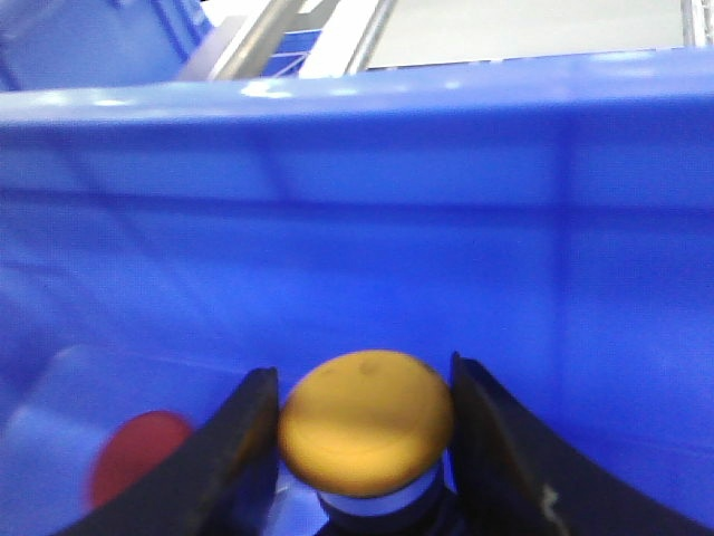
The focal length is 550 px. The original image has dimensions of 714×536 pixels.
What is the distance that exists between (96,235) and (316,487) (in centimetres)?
14.7

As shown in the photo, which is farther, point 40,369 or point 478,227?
point 40,369

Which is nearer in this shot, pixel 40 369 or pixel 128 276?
pixel 128 276

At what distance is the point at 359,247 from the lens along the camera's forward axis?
16.3 cm

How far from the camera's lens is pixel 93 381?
29.5cm

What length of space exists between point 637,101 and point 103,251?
7.57 inches

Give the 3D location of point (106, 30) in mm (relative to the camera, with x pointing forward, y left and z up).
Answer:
(409, 182, 166)

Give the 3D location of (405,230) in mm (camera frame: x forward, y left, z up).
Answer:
(151, -14, 7)

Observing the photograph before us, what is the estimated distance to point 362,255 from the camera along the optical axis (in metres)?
0.17

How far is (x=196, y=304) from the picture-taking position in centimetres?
23.3

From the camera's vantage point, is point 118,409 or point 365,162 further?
point 118,409

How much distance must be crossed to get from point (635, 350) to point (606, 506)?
11.5 centimetres

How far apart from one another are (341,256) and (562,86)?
8.4 cm

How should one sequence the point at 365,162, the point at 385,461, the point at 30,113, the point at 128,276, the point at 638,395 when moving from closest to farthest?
1. the point at 385,461
2. the point at 365,162
3. the point at 30,113
4. the point at 638,395
5. the point at 128,276

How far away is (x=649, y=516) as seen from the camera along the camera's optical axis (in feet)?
0.20

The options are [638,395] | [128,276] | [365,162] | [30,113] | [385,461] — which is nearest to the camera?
[385,461]

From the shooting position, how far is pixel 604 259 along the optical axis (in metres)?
0.14

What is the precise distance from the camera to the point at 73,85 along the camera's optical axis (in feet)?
1.26

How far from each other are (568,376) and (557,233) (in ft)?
0.25

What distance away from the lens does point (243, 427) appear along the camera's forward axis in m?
0.09

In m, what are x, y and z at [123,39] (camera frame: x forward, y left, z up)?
(0.425, 0.177, 0.165)

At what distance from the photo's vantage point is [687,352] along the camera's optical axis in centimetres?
16.0

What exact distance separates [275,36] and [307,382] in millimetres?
479
